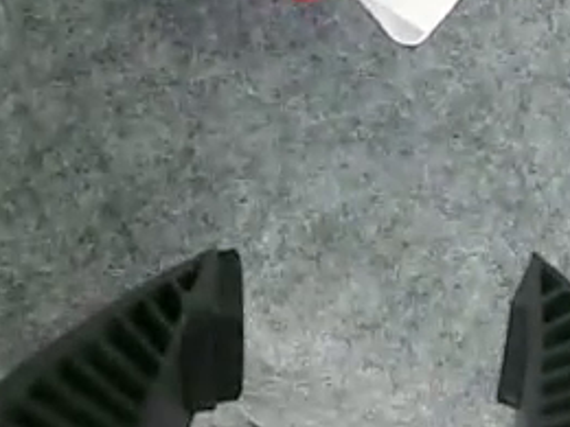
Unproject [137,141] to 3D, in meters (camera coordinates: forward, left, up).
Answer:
(0.213, 0.032, 0.016)

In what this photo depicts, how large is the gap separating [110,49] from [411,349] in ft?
0.306

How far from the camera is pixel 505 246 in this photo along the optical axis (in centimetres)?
22.6

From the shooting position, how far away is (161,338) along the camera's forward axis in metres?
0.117

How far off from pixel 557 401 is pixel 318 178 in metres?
0.120

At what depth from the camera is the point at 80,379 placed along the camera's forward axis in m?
0.106

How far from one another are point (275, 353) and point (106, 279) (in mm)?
40

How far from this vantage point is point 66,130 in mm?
212

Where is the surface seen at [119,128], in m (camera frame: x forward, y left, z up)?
(0.212, 0.036, 0.018)

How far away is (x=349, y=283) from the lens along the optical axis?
220mm

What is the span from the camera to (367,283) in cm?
22.0

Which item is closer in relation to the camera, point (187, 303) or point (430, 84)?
point (187, 303)

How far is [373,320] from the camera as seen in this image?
0.725ft

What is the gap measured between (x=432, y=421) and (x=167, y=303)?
11.9 centimetres

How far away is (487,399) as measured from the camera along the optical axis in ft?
0.743

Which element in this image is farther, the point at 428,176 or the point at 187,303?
the point at 428,176

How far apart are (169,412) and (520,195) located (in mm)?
135

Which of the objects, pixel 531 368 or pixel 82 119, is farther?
pixel 82 119

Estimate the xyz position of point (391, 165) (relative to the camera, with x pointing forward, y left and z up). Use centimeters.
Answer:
(22.1, -2.4, 1.1)

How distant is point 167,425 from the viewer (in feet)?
0.372

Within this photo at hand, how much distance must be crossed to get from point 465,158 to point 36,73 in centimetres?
9.7
